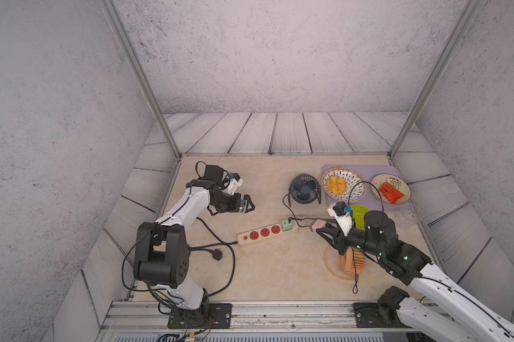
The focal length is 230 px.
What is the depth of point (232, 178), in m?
0.84
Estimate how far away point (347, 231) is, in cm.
63.8
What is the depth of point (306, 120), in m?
1.11
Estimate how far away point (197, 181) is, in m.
0.68
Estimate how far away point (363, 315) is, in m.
0.74
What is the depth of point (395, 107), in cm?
105.9
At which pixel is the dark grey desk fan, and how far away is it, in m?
(307, 182), 0.970 m
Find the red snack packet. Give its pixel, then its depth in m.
(386, 190), 1.045 m
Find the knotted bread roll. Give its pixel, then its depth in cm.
(336, 185), 104.9 cm
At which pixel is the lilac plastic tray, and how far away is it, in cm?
(369, 172), 112.0 cm
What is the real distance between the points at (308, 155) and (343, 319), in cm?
76.5
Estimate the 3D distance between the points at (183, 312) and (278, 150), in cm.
85.1
